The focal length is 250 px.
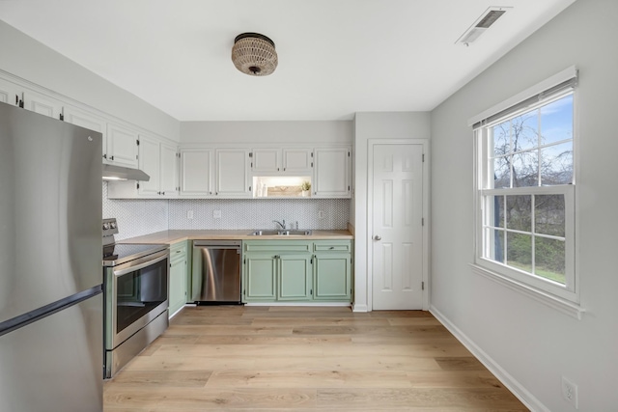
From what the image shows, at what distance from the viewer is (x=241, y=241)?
10.6 ft

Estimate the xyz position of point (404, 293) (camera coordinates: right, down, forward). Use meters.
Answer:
(1.20, 1.10, 3.19)

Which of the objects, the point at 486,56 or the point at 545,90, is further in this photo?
the point at 486,56

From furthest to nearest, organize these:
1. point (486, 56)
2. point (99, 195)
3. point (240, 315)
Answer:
1. point (240, 315)
2. point (486, 56)
3. point (99, 195)

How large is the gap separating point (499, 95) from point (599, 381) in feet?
6.20

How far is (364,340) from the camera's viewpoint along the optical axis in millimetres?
2520

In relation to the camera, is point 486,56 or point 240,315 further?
point 240,315

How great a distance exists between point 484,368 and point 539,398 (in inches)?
18.9

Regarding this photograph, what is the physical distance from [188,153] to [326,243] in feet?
7.47

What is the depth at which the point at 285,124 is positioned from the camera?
3.48 meters

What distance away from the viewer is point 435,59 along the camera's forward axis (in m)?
1.99

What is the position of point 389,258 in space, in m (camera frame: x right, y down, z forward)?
(1.01, 0.65, 3.17)

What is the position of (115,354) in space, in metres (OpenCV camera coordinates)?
(-1.53, 1.18, 2.01)

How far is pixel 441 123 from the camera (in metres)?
2.88

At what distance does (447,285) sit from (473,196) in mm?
1077

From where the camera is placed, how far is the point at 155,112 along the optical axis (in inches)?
119

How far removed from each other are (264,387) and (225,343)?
0.75 m

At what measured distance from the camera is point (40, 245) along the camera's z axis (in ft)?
3.73

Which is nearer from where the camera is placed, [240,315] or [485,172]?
[485,172]

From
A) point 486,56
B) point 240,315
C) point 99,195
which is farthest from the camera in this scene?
point 240,315

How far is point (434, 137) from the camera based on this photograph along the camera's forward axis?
10.1 feet

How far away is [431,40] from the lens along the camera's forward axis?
5.72ft

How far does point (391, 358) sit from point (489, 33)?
2589mm
